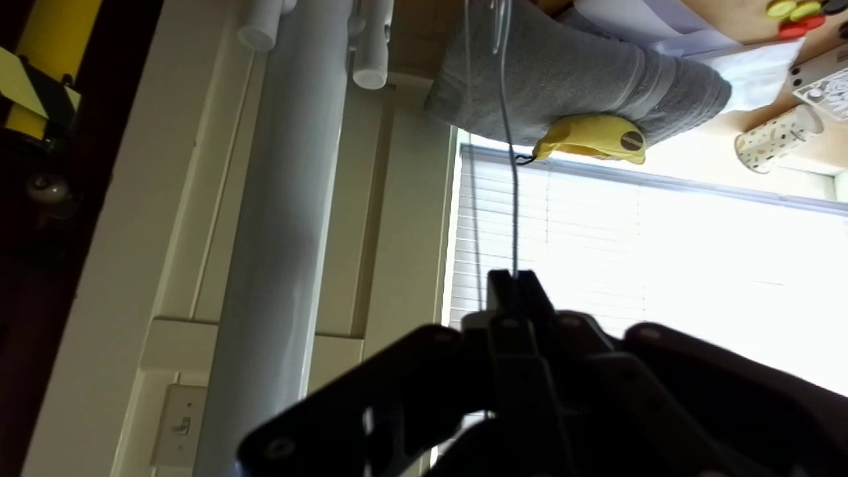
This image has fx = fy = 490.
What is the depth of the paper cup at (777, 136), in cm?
82.1
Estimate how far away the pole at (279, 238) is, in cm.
20.0
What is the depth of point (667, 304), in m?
0.902
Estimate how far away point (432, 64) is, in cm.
87.7
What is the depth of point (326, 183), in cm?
21.2
